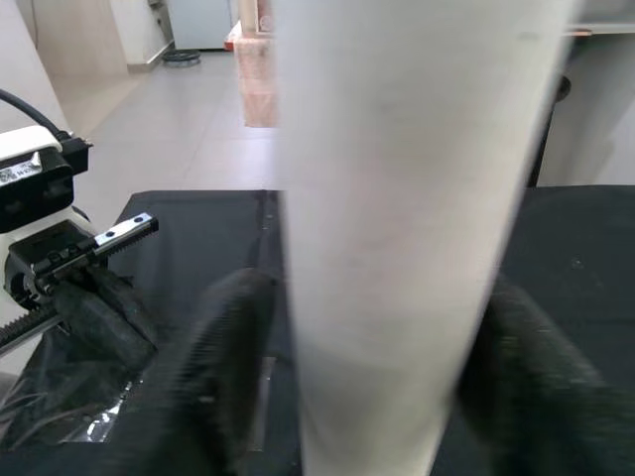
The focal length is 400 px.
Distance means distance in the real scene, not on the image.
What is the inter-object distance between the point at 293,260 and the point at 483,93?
0.120 ft

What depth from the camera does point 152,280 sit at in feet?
1.133

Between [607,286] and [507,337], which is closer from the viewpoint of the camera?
[507,337]

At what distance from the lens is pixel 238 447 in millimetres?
68

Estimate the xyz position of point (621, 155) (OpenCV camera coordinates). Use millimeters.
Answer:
(625, -167, 828)

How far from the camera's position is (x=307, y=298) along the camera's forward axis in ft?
0.218

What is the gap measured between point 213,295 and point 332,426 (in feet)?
0.115

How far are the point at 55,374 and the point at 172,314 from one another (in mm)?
84

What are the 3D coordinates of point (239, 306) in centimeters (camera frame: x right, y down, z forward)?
(-1.5, 1.4, 7.6)

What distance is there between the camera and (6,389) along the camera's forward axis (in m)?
0.251

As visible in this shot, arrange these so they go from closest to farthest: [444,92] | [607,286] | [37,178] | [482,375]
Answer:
[444,92] → [482,375] → [37,178] → [607,286]

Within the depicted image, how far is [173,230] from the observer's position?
399 millimetres

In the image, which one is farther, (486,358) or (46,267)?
(46,267)

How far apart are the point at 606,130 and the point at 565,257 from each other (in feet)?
2.254

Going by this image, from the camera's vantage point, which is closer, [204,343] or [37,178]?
[204,343]

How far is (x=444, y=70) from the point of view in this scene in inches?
1.85

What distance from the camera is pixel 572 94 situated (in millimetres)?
943

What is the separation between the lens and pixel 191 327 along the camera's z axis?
72mm

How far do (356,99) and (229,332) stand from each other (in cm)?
4.5

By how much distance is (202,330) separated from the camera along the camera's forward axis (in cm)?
7.0

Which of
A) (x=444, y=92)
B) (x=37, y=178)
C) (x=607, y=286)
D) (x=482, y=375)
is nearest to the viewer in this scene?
(x=444, y=92)

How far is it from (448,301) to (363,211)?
20mm

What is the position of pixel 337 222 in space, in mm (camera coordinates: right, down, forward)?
(3, -2, 57)
